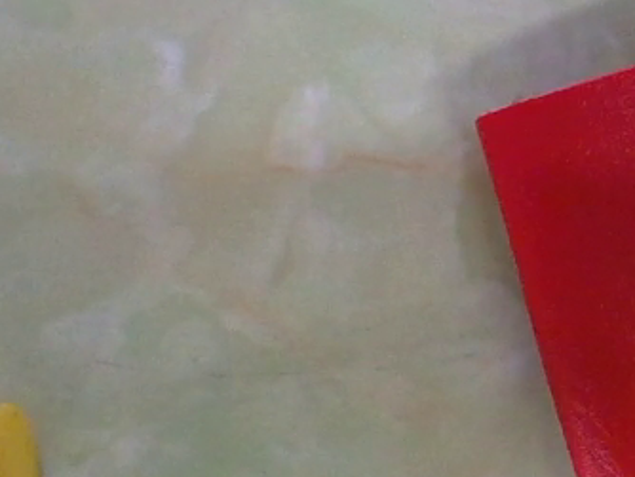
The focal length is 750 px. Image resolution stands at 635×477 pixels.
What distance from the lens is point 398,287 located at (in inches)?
4.05

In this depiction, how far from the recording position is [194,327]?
0.102 m

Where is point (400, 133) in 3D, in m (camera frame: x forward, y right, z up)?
(0.102, 0.012, 0.015)

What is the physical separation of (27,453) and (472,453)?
0.057 m

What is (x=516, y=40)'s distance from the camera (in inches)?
4.05

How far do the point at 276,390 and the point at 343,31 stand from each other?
0.162ft

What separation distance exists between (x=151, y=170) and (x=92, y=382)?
2.8 cm

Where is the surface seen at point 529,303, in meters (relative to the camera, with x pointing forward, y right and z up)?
(0.094, 0.027, -0.008)

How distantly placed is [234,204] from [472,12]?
0.141 feet

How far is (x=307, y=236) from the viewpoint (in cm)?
10.2

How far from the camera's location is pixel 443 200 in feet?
0.338

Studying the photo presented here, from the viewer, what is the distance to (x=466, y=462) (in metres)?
0.104

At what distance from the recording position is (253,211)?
0.334 feet

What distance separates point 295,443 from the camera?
103mm

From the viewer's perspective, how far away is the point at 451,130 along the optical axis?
0.103m

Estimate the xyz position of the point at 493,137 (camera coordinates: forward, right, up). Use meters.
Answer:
(0.093, 0.022, 0.013)

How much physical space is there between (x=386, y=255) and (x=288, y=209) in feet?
0.049

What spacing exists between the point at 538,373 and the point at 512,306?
0.010 metres
